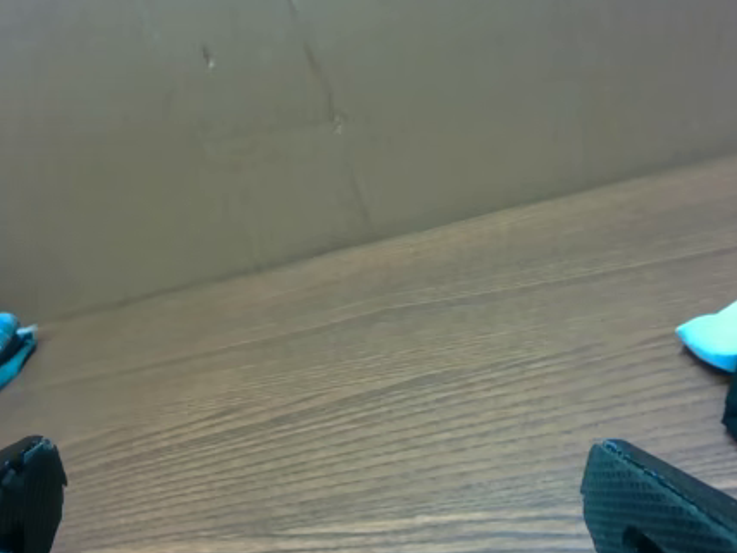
The surface at (x=188, y=123) is at a depth of 59.6 centimeters.
The camera is separated from the surface at (x=660, y=212) by 53.1 centimeters.
The surface at (x=312, y=493) sits 34.7 centimeters from the camera.
The Euclidean distance from the surface at (x=429, y=104) to the surface at (x=193, y=164) measures 27.0 centimeters.
In camera coordinates, the surface at (x=429, y=104) has a depth of 58.5 centimeters.
